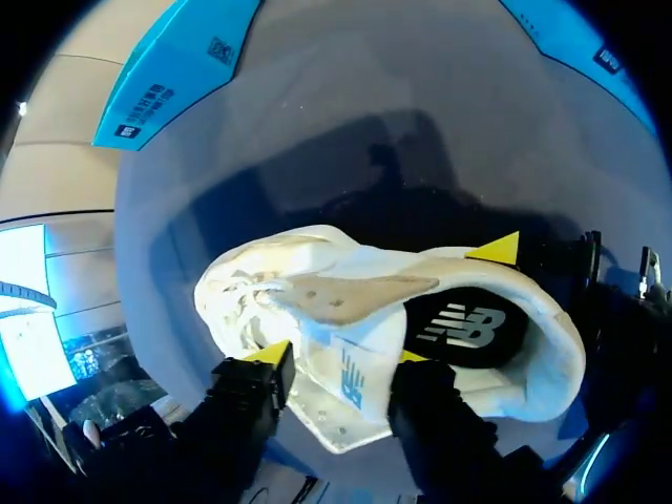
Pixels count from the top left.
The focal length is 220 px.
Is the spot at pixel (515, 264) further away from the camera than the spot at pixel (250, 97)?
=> no
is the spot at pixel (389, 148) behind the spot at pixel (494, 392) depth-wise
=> yes
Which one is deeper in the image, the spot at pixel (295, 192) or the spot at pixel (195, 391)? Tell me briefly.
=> The spot at pixel (195, 391).
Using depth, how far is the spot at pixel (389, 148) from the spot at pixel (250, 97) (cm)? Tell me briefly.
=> Approximately 18.3 cm.
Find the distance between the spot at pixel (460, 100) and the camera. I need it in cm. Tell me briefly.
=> About 13.3 cm from the camera.
